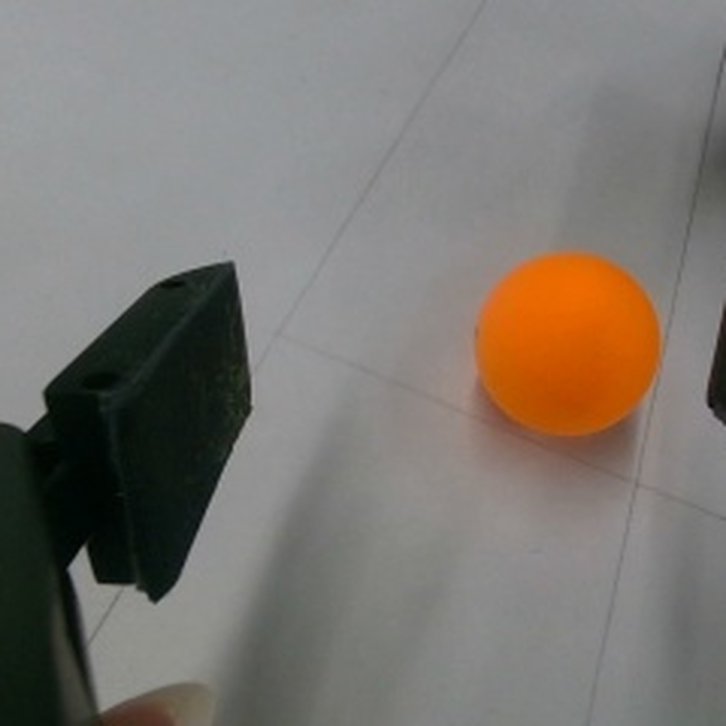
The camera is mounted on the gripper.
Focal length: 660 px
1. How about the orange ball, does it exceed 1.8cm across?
yes
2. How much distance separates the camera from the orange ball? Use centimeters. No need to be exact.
13
